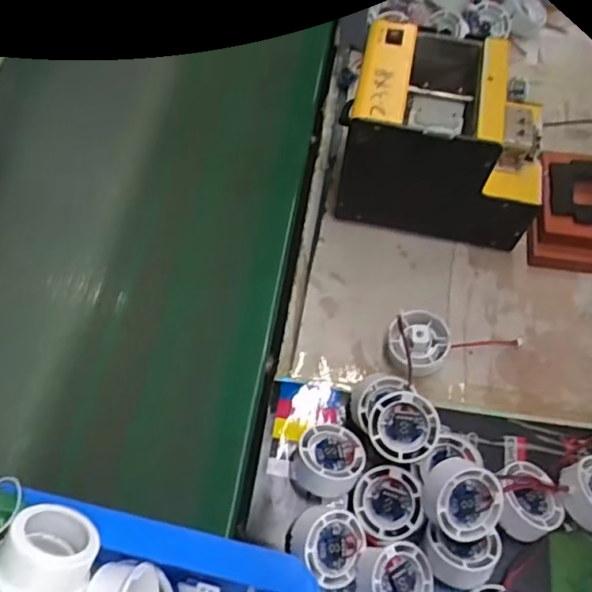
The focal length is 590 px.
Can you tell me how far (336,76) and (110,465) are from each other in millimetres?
508

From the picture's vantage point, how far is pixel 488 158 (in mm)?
494

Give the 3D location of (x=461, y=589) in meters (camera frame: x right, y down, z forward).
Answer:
(0.122, 0.216, 0.435)

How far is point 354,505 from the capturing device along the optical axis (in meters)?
0.463

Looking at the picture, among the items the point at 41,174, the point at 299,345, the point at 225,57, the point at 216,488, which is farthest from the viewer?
the point at 225,57

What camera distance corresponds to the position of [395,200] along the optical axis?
56.2 centimetres

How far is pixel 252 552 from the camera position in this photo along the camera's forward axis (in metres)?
0.352

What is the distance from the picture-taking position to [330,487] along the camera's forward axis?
452 millimetres

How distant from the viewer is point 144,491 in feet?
1.588

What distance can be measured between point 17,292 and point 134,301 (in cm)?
12.2

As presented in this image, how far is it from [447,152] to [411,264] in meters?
0.127

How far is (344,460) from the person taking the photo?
465 mm

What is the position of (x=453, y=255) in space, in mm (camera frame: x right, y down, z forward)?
(158, -41, 592)

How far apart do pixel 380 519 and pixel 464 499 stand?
6.7 cm

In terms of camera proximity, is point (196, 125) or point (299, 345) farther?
point (196, 125)

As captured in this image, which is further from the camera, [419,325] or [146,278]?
[146,278]

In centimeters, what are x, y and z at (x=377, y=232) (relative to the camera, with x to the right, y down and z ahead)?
(8.4, -6.5, 60.2)

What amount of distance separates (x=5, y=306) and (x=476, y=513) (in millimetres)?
471

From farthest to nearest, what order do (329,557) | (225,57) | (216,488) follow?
(225,57)
(216,488)
(329,557)

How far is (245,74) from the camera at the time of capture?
0.726 meters

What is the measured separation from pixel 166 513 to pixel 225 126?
425 millimetres

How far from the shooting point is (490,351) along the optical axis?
0.535 metres

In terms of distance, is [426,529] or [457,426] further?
[457,426]
